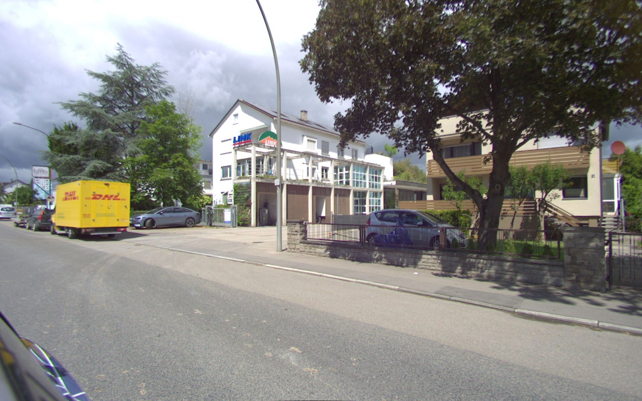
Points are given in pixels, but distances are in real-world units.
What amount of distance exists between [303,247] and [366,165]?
29.1m

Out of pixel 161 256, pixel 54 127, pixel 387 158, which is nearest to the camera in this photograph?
pixel 161 256

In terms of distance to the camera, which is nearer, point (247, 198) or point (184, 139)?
point (247, 198)

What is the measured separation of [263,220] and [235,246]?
47.8ft

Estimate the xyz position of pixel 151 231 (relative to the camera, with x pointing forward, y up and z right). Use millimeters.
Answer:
(23226, -2142, -11471)

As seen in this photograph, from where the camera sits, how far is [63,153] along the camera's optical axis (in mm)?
28097

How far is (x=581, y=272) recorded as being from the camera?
6216 mm

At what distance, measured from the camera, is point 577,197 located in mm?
17679

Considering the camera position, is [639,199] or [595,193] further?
[639,199]

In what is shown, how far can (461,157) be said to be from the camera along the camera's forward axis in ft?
68.7

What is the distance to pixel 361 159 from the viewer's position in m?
42.8

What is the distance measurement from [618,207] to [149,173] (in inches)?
1283

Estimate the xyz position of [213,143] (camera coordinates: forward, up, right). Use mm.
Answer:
(37702, 6139, -11623)

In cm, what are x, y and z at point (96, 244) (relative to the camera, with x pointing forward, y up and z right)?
(1529, -201, -1008)

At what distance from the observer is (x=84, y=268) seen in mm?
8509

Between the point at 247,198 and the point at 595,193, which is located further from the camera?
the point at 247,198

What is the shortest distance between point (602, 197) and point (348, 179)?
22.2 meters

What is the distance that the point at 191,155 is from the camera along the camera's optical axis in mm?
31619

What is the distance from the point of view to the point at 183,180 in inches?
1105

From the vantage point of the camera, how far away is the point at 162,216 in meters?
23.5

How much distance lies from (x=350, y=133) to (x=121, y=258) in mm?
8078

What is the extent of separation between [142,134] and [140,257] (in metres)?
19.0

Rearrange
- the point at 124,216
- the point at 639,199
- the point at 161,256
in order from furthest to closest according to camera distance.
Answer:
the point at 639,199 > the point at 124,216 > the point at 161,256
